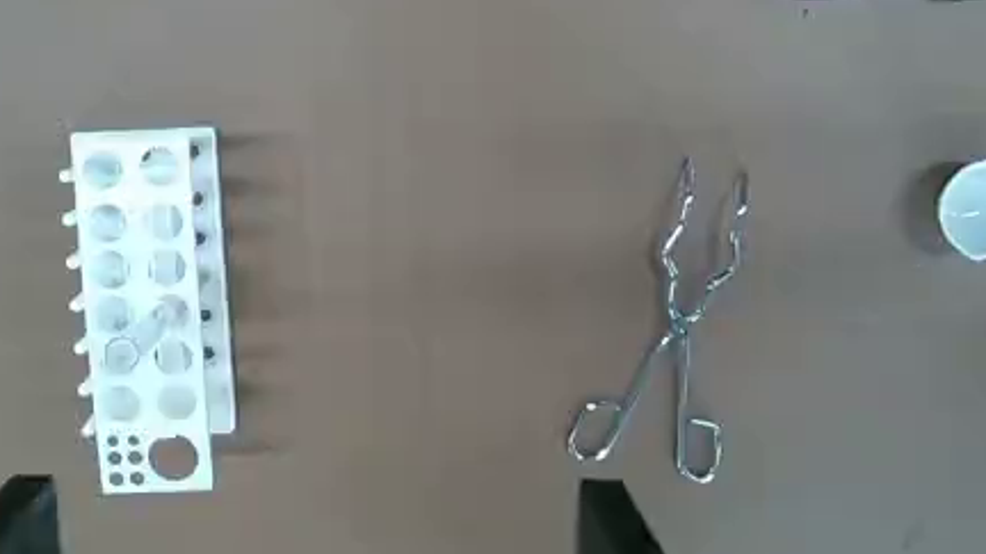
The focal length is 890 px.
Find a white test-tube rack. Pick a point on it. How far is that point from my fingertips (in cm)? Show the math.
Where the fingertips would meet: at (324, 491), depth ≈ 15.6 cm
White test-tube rack: at (151, 306), depth ≈ 53.5 cm
Ahead = object depth - fingertip depth = 53.5 - 15.6 = 37.9 cm
Right of the fingertips ≈ -12.4 cm
Down from the fingertips ≈ 1.1 cm
Total distance = sqrt(ahead^2 + right^2 + down^2) = sqrt(37.9^2 + (-12.4)^2 + 1.1^2) = 39.9 cm
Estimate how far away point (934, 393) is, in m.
0.639
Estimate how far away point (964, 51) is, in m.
0.603
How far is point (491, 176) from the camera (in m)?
0.618
